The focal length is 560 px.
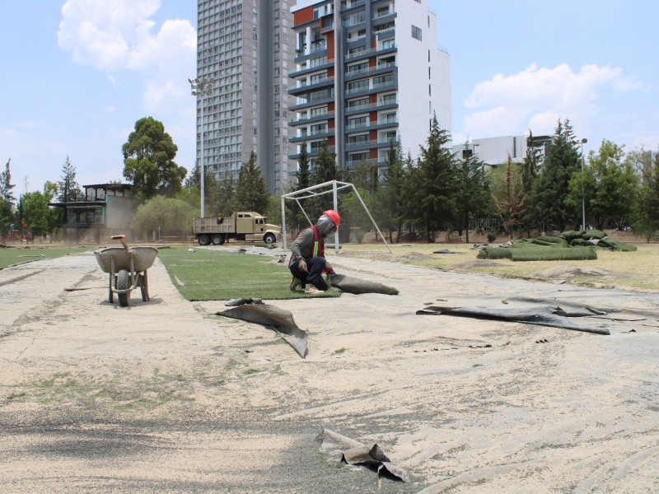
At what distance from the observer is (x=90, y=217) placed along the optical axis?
58.0 meters

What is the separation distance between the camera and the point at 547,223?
46250mm

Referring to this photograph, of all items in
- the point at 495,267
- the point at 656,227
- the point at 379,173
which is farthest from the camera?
the point at 379,173

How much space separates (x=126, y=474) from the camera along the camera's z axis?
2.38 m

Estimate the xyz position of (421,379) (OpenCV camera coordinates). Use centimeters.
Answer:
(62, 90, 383)

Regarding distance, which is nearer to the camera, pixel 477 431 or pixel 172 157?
pixel 477 431

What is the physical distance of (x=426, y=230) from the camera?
158ft

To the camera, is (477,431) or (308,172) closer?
(477,431)

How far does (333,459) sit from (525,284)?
9230 millimetres

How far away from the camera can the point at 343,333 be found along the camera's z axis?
18.4ft

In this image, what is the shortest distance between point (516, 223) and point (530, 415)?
4710 centimetres

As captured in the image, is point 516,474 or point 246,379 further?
point 246,379

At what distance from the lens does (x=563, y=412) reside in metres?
3.09

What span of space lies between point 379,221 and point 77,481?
153 feet

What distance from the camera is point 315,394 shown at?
3.55m

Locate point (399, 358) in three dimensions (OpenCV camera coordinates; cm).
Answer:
(56, 89, 449)

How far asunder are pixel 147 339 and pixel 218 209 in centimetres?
6837

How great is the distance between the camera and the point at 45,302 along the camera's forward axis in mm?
7883

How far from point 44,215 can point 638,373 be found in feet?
228

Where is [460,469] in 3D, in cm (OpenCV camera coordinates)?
(56, 95, 240)

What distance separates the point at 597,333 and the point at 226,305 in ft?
14.2

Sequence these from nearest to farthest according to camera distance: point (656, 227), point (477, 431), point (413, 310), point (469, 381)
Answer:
point (477, 431) → point (469, 381) → point (413, 310) → point (656, 227)

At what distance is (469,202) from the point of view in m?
47.3
